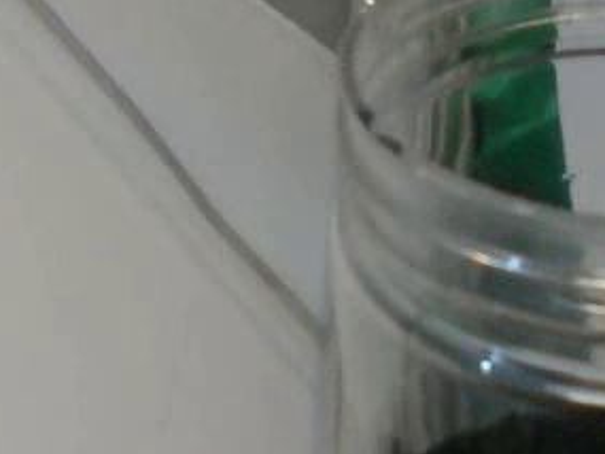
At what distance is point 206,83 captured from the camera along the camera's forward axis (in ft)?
2.685

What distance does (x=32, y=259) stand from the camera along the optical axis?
25.58 inches

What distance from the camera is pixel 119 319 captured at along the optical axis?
66.8 cm

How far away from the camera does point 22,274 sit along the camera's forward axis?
0.641 metres

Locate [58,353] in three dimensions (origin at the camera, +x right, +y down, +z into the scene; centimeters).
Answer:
(-12.0, 6.2, 63.0)

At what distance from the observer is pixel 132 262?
69.5cm

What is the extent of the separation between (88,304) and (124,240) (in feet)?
0.176

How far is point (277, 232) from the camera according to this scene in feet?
2.588

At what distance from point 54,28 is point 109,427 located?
0.249m

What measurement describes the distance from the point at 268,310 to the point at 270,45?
0.226m

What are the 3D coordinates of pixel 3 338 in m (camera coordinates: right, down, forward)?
(-0.142, 0.053, 0.612)

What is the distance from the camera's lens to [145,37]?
0.801 meters

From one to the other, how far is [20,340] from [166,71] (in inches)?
9.51

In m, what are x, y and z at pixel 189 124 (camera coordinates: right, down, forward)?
(-0.069, -0.063, 0.786)

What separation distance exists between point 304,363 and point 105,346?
0.447ft

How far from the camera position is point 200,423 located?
0.667m

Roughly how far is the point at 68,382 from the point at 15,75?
0.606 feet

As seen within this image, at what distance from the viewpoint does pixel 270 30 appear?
901 millimetres
